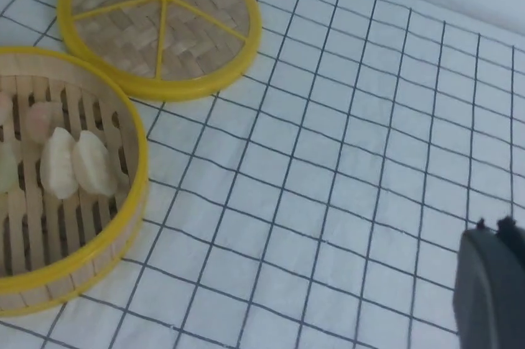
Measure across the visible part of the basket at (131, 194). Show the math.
Physical size ~ 22.9 cm
Edges: (5, 46), (5, 316)
Size in pixels = 316 - 46 = 270 px
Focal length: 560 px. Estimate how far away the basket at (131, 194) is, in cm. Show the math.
Distance from the camera = focal length * physical size / size in pixels = 560 * 22.9 / 270 = 47.5 cm
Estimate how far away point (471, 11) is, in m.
0.740
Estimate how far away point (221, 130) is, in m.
0.580
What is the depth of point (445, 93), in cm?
67.6
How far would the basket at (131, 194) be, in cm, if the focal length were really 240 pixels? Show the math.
Distance from the camera = focal length * physical size / size in pixels = 240 * 22.9 / 270 = 20.4 cm
